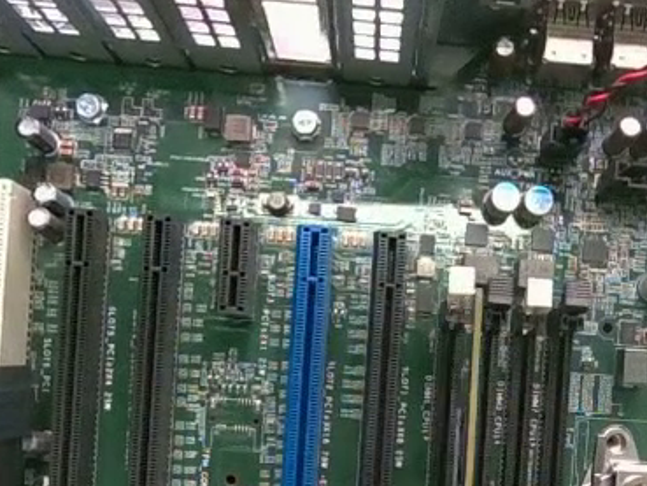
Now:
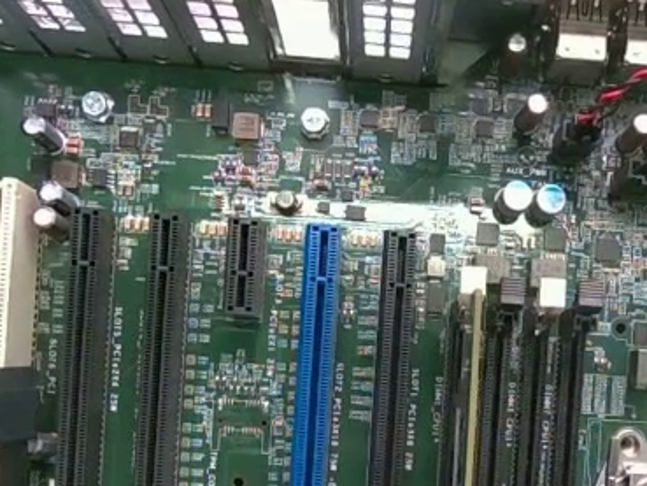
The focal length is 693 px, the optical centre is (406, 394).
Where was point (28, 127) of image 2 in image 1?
[23, 129]
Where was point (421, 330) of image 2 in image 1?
[411, 330]
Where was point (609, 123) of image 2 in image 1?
[596, 126]
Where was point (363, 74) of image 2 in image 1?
[354, 77]
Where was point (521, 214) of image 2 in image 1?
[510, 216]
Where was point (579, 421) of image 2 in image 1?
[567, 420]
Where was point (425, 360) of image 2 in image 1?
[414, 359]
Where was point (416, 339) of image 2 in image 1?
[406, 338]
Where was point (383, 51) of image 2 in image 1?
[373, 55]
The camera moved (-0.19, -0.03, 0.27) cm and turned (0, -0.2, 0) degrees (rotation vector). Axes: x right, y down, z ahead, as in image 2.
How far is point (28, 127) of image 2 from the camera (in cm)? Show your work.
Match in image 1: (23, 129)
Lens distortion: small
With the camera's turn undone = (23, 129) rotated by (0, 0.2, 0) degrees = (26, 130)
Shift in y = 130 − 127 = 3 px, too small to triangulate
Depth ≈ 17.4 cm
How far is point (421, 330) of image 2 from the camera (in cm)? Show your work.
Match in image 1: (411, 330)
Lens distortion: small
With the camera's turn undone = (411, 330) rotated by (0, 0.2, 0) degrees = (413, 330)
Shift in x = 413 − 421 = -8 px, too small to triangulate
Depth ≈ 19.0 cm
